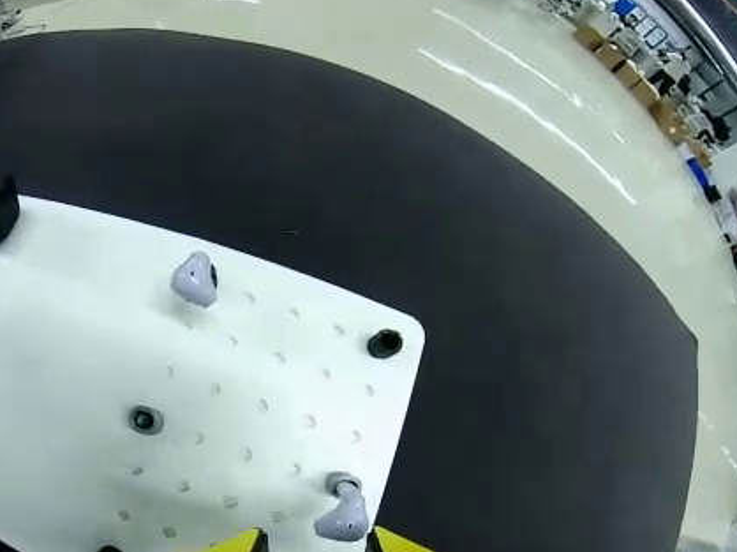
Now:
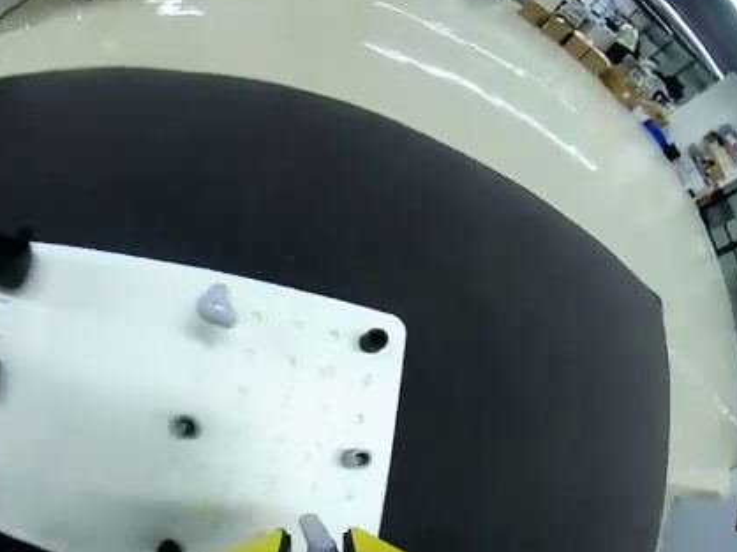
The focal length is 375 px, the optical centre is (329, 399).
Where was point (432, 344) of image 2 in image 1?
[451, 356]
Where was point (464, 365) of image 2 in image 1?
[486, 387]
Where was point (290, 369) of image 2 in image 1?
[278, 365]
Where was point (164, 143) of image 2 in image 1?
[180, 105]
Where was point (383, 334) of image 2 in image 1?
[397, 337]
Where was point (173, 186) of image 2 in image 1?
[180, 148]
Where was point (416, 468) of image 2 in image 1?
[416, 500]
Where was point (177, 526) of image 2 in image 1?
[123, 528]
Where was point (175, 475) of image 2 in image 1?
[128, 471]
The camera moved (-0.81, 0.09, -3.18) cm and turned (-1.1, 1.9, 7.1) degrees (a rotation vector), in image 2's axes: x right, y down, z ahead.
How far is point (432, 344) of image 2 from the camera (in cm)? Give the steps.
Same point in image 1: (451, 356)
Lens distortion: small
With the camera's turn undone = (451, 356) rotated by (1.1, -1.9, -7.1) degrees = (431, 335)
Disparity in y = 335 − 344 = -9 px, too small to triangulate
Depth by eye ≈ 21.2 cm
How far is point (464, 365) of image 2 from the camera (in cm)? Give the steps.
Same point in image 1: (486, 387)
Lens distortion: too large to triangulate
Depth by eye ≈ 21.7 cm
